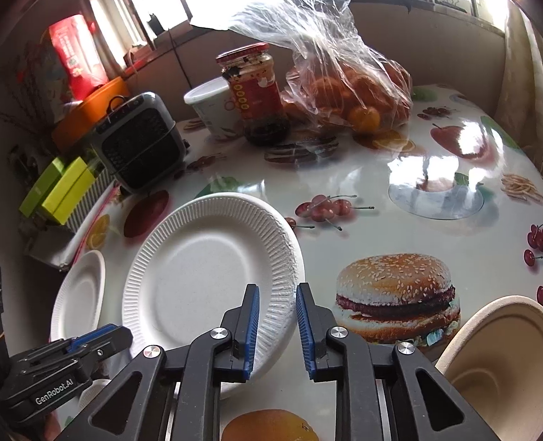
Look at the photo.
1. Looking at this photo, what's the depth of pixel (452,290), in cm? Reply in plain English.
11 centimetres.
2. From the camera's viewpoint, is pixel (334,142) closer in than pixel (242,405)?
No.
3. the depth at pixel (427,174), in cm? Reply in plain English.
18 centimetres from the camera.
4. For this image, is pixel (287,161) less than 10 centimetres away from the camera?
No.
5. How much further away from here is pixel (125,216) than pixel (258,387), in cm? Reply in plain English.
17 centimetres more distance.
